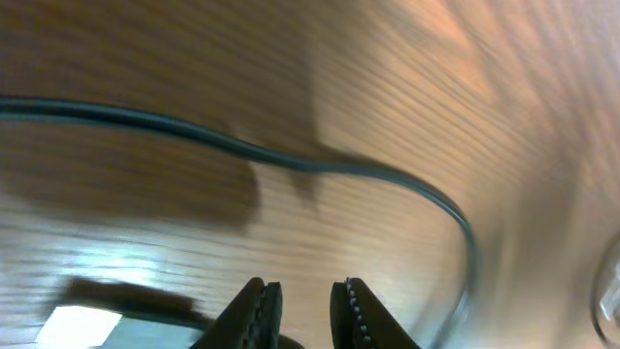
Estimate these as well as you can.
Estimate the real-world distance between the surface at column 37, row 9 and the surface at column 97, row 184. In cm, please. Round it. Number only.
4
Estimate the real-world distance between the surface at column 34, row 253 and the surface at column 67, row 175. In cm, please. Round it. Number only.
2
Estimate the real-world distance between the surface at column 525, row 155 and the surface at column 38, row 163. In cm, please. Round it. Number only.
22
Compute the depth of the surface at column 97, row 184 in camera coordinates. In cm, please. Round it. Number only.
8
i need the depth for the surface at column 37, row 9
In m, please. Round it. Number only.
0.07
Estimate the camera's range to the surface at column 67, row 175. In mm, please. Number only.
78
